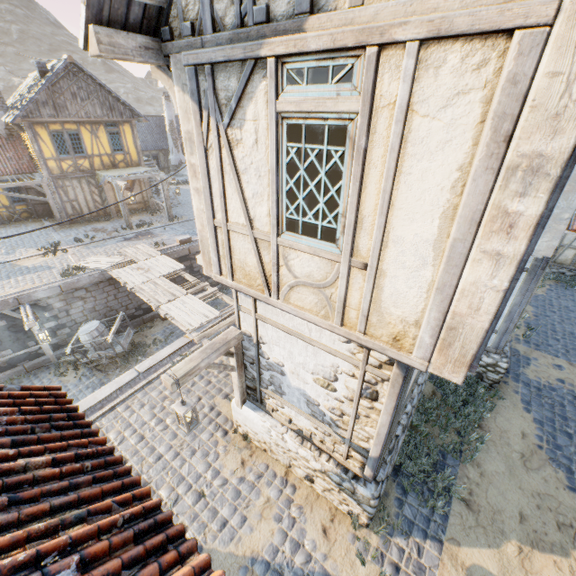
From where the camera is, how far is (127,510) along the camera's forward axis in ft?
8.75

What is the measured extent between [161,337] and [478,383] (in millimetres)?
13366

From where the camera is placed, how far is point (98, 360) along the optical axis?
13.1 metres

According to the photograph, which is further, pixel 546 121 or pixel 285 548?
pixel 285 548

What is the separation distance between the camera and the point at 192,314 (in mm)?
10203

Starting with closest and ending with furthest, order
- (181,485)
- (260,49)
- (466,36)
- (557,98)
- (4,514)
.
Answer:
(557,98) → (466,36) → (4,514) → (260,49) → (181,485)

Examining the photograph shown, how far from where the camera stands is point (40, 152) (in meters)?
16.7

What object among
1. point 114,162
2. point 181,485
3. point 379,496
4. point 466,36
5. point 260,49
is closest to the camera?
point 466,36

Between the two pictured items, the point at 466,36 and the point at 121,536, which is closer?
the point at 466,36

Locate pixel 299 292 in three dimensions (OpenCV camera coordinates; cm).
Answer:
(15, 7, 385)

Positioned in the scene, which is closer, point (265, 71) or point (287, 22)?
point (287, 22)

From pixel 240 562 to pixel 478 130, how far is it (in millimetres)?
6696

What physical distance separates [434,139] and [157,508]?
4.23m

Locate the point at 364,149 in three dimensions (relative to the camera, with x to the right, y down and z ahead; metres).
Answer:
(0.69, -1.24, 2.58)

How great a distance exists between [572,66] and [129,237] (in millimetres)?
19197

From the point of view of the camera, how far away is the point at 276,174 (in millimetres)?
3242

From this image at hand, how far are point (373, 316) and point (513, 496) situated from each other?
567 cm

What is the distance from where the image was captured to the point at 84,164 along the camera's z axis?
18.3 m

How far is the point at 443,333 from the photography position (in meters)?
2.90

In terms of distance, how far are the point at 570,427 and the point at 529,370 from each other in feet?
6.11

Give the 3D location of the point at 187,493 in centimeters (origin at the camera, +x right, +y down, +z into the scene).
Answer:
(-197, 404, 566)

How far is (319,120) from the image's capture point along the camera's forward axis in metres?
2.74

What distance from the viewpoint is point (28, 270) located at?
13.5m
